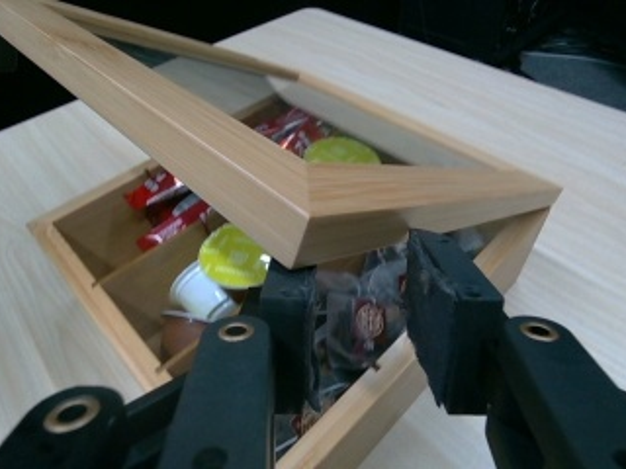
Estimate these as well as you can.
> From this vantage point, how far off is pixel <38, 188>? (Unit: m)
About 0.412 metres from the camera.
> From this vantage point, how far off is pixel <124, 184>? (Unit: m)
About 0.290 metres from the camera.
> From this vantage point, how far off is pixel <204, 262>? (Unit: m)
About 0.228 metres from the camera.
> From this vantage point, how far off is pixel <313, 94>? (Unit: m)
About 0.344 metres from the camera.
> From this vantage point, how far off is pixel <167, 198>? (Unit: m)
About 0.275 metres from the camera.
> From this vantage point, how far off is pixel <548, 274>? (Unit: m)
About 0.306 metres from the camera.
